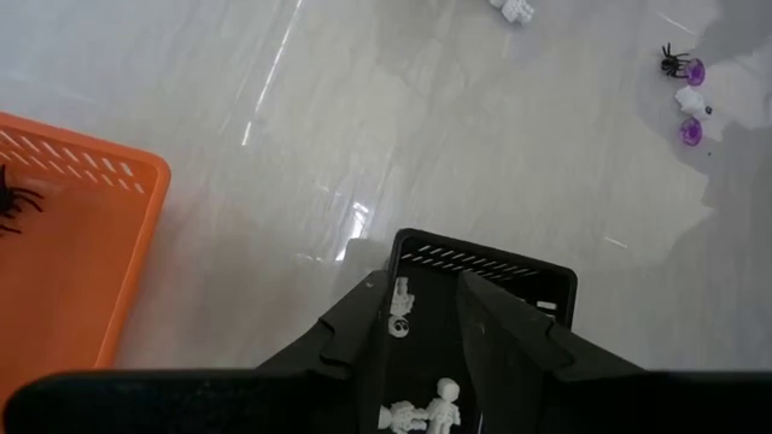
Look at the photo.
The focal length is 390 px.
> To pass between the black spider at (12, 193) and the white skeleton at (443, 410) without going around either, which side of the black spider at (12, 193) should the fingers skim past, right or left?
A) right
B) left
A)
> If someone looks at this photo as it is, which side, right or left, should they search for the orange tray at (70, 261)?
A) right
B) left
B)
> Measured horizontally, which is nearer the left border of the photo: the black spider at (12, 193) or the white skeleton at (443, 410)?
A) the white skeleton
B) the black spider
B)
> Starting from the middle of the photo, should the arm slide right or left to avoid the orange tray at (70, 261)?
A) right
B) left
A)
